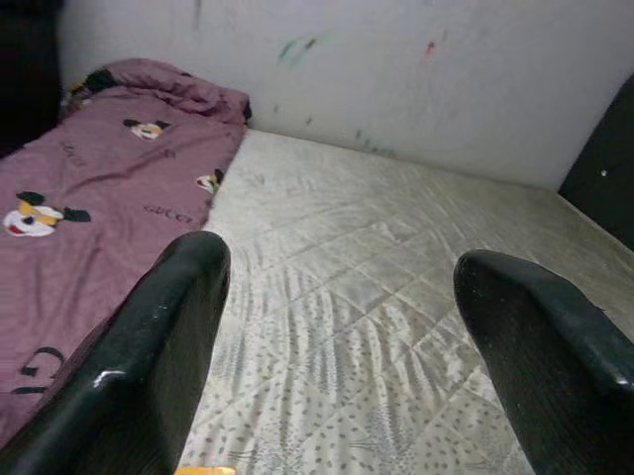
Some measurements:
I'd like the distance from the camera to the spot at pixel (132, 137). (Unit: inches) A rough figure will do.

about 40 in

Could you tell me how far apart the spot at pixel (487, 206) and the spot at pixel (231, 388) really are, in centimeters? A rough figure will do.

about 105 cm

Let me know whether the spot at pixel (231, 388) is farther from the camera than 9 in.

yes

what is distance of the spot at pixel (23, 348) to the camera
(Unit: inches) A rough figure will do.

about 18 in

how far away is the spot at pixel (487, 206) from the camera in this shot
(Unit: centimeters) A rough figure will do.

about 128 cm

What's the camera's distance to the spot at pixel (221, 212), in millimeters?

about 866 mm

